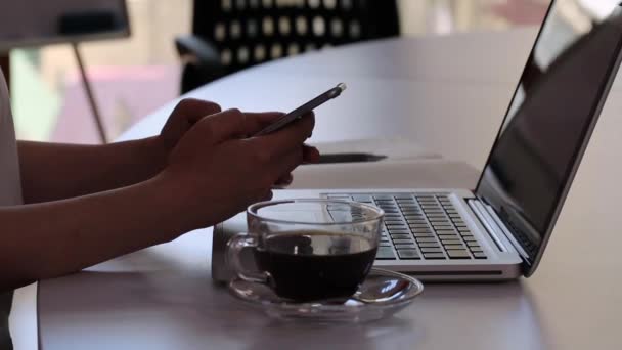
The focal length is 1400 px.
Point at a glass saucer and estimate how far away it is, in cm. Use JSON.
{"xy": [354, 309], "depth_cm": 105.1}
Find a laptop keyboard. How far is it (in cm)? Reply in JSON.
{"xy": [420, 226], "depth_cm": 124.7}
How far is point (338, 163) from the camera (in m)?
1.640
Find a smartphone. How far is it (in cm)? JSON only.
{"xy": [303, 110], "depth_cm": 118.1}
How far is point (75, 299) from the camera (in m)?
1.113
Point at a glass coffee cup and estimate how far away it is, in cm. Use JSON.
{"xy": [308, 248], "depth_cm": 104.7}
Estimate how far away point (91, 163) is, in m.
1.431
